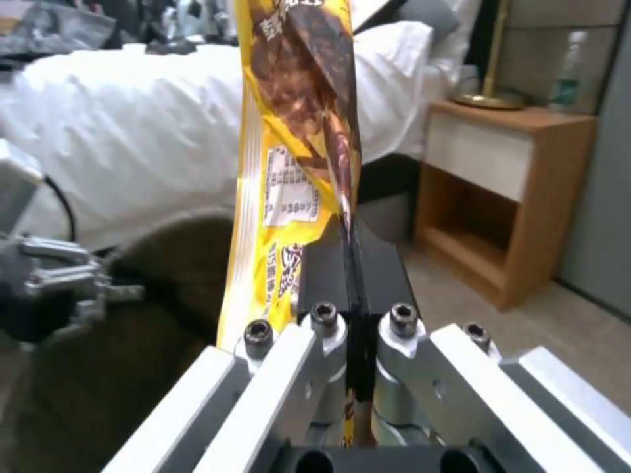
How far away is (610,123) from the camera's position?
0.938 metres

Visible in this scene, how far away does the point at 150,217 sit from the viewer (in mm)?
767

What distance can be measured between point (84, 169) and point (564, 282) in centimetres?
147.1

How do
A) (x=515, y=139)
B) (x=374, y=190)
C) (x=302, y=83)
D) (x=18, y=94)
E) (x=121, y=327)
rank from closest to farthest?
(x=302, y=83), (x=121, y=327), (x=18, y=94), (x=515, y=139), (x=374, y=190)

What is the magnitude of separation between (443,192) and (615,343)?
625 mm

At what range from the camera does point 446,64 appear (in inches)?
42.96

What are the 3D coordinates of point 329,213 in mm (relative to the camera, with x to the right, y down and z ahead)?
(6, -9, 157)

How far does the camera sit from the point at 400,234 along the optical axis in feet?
4.136

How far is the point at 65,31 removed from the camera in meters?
0.811

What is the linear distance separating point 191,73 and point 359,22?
53.1 cm

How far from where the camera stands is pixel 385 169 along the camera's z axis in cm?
110.9

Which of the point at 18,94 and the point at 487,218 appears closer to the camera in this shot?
the point at 18,94

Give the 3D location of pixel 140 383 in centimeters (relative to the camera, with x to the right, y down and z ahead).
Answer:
(-17.2, 10.7, 31.0)

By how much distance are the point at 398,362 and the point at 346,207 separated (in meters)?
0.062

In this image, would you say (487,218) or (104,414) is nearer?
(104,414)

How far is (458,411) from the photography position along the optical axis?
0.242 feet

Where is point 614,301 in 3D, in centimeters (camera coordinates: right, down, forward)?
(95.0, 15.2, 101.2)

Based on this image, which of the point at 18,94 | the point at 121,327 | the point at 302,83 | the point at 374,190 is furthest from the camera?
the point at 374,190

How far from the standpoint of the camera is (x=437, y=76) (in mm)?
1086

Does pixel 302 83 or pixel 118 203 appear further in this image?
pixel 118 203

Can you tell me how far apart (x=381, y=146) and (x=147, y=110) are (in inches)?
25.15

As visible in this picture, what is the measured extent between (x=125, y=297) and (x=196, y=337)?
8.3 cm

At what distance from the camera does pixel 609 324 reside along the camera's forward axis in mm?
972
